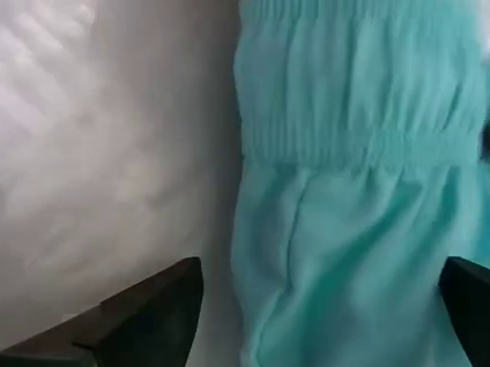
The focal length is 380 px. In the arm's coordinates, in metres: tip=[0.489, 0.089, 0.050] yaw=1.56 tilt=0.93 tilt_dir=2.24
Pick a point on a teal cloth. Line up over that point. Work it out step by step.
Teal cloth: at (354, 173)
Going straight down, the gripper lands at: (322, 276)
Error right in the picture ≈ -0.001 m
Error up in the picture ≈ 0.028 m
Picture right, in the arm's axes = (cos(yaw), sin(yaw)) = (cos(1.56), sin(1.56)) = (0.011, 1.000)
Picture up, in the arm's axes = (-sin(yaw), cos(yaw)) = (-1.000, 0.011)
Move = error right · picture right + error up · picture up = -0.001 · (0.011, 1.000) + 0.028 · (-1.000, 0.011) = (-0.028, -0.001) m
New position = tip + move = (0.489, 0.089) + (-0.028, -0.001) = (0.461, 0.088) m
Length of the move = √((-0.028)² + (-0.001)²) = 0.028 m
Already lined up (within 0.02 m)? 0.028 ≥ 0.02, so no
